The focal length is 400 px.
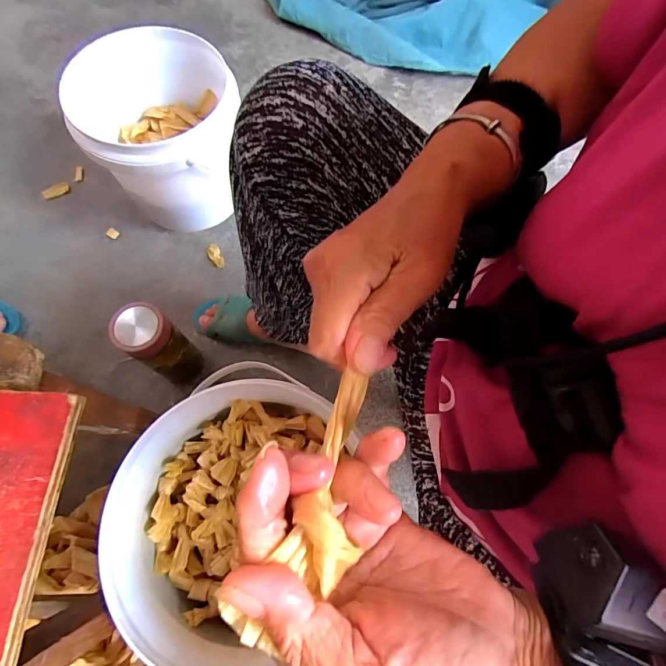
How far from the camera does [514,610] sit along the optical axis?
156mm

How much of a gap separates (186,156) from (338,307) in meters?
0.502

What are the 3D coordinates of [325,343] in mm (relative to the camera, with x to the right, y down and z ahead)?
(-3, 5, 181)

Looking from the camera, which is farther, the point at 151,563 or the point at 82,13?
the point at 82,13

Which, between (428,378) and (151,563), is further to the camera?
(151,563)

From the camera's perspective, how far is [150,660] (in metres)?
0.329

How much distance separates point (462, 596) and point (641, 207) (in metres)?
0.167

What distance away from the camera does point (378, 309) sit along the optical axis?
0.598 feet

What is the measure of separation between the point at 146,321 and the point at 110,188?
0.424 m

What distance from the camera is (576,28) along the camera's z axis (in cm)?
22.8

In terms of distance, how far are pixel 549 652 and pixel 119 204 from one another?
34.25 inches

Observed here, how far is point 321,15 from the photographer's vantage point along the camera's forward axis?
913mm

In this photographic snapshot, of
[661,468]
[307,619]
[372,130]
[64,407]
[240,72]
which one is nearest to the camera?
[307,619]

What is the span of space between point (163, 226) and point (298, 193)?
53.6 centimetres

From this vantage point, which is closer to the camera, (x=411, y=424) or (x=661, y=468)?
(x=661, y=468)

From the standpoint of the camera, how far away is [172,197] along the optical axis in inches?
25.77

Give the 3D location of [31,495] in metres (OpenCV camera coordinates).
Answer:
(-0.151, 0.081, 0.198)

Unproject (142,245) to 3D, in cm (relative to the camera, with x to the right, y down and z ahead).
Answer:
(-35.3, -16.2, 73.5)

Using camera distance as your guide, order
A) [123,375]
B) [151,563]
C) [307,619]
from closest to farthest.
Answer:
[307,619], [151,563], [123,375]

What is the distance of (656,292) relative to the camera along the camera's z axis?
0.499 ft

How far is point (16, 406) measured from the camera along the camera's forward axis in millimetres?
213

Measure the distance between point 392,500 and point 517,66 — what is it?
251 millimetres

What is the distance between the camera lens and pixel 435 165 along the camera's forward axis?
0.209m
